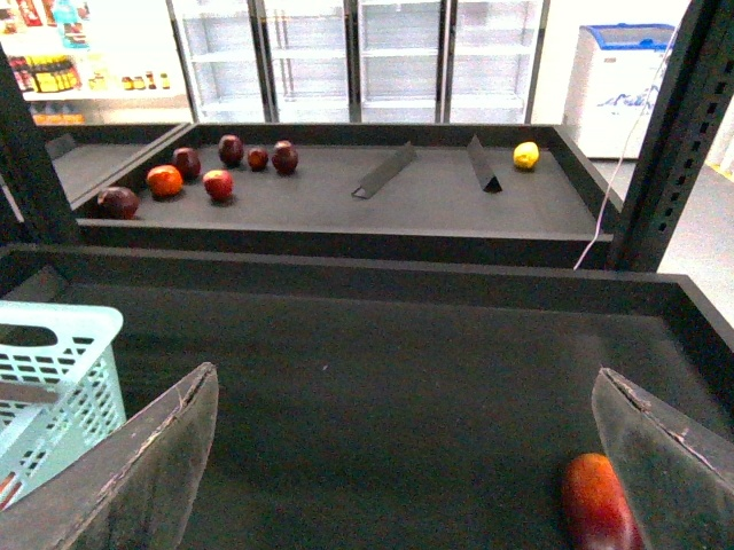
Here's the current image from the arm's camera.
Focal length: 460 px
To stack the yellow fruit at (525, 155) on top of the apple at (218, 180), which way across the picture must the yellow fruit at (525, 155) be moved, right or left?
1) right
2) left
2
If a person looks straight into the lens, is the apple on their right side relative to the yellow fruit at (525, 155)?
1) no
2) yes
2
Which side edge, left or right, could the basket at (44, 438) reach with the shorter sideways trip?
1) right
2) left
2
